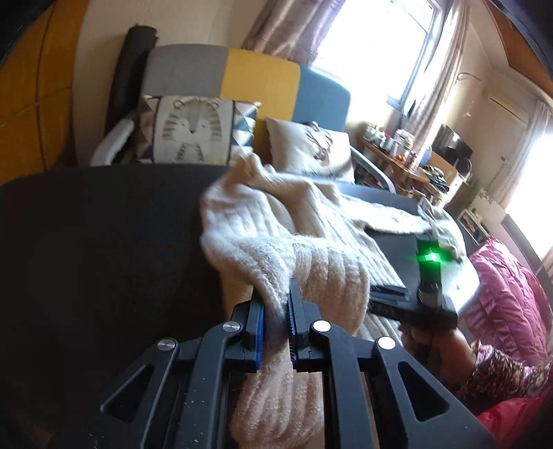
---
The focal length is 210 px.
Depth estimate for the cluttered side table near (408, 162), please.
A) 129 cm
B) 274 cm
A)
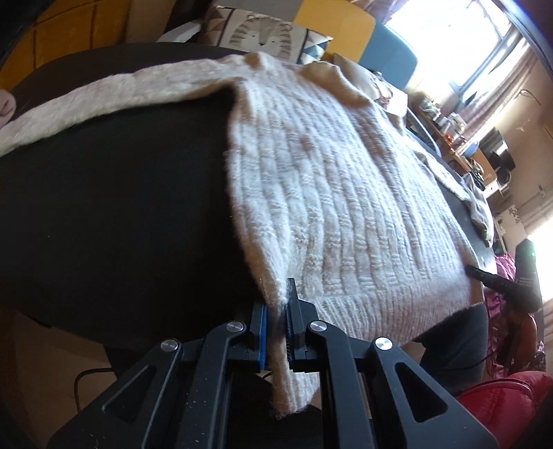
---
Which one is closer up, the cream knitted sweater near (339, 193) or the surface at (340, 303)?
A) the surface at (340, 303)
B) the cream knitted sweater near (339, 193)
A)
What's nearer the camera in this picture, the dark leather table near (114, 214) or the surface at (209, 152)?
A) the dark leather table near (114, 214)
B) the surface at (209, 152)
A)
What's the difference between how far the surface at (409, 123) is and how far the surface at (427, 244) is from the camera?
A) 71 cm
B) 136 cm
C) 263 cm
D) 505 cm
A)
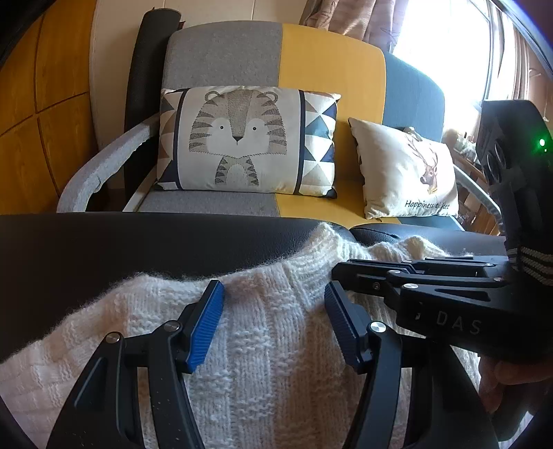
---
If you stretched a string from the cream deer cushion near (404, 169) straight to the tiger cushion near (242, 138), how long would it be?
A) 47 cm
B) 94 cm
A)
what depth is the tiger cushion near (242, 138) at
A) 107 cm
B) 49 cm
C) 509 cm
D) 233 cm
B)
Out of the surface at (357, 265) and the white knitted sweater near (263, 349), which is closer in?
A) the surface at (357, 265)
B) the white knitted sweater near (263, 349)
B)
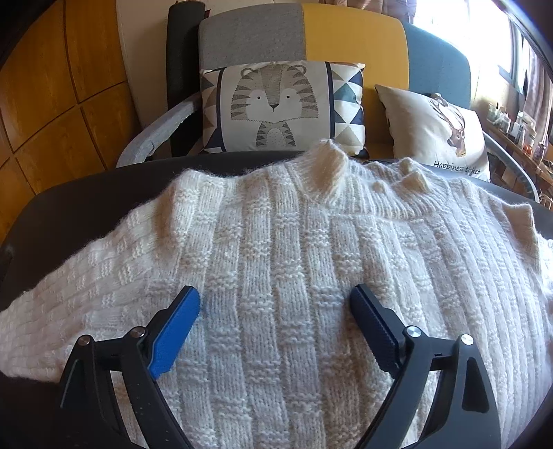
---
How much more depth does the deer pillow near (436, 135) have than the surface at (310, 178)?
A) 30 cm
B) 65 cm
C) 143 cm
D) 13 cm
A)
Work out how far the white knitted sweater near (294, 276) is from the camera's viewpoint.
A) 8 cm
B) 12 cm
B)
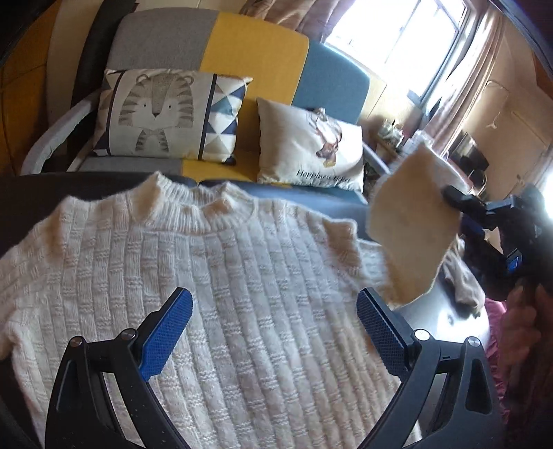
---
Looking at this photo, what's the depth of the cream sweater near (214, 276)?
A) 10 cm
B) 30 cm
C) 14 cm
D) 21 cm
D)
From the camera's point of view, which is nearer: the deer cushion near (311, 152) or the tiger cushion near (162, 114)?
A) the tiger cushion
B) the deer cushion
A)
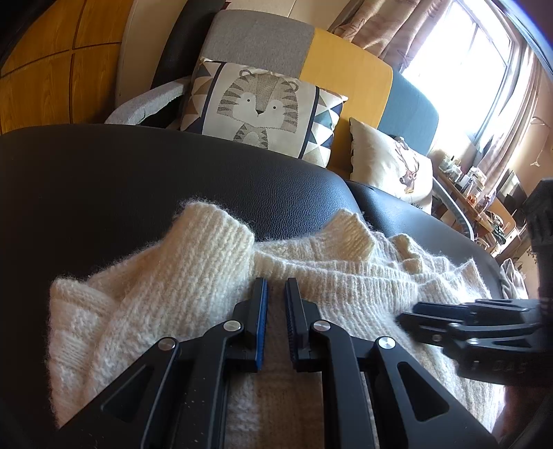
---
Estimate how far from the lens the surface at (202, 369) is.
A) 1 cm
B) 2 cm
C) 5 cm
C)
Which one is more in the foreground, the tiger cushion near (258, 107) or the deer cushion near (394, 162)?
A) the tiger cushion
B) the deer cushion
A)
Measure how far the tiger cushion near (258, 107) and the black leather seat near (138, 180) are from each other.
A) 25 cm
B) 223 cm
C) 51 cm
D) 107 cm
C)
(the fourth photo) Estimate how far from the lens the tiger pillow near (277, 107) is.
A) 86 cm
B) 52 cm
B)
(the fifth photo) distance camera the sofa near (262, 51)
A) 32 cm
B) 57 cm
B)
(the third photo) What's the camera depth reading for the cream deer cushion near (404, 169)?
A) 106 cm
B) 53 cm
B)
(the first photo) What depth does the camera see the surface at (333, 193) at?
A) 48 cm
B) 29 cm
A)
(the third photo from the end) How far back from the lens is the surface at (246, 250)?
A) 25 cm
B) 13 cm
B)
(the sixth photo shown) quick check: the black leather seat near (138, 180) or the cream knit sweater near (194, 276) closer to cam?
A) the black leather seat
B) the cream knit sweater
B)
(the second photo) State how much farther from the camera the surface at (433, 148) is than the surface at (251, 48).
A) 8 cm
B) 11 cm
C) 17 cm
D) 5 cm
C)
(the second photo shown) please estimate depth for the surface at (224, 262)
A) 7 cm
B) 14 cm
B)
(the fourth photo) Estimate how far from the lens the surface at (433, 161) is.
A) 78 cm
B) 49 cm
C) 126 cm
B)
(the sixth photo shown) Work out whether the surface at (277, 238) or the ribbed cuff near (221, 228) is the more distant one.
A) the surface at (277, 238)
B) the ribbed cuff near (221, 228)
A)
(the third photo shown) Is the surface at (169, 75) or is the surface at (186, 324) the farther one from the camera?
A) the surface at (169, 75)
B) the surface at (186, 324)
A)
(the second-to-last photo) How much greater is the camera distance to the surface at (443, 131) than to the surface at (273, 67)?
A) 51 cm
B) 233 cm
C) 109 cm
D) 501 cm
A)
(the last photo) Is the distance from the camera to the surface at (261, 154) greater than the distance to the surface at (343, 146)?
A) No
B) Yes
A)
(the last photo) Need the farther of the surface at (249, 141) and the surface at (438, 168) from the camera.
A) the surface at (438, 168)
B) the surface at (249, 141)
A)
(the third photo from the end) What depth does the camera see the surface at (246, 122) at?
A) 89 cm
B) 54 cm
B)
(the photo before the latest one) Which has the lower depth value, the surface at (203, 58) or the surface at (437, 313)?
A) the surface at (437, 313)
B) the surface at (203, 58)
A)
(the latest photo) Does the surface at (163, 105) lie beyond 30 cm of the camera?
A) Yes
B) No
A)
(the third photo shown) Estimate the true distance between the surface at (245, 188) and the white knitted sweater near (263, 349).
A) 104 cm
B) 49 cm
B)
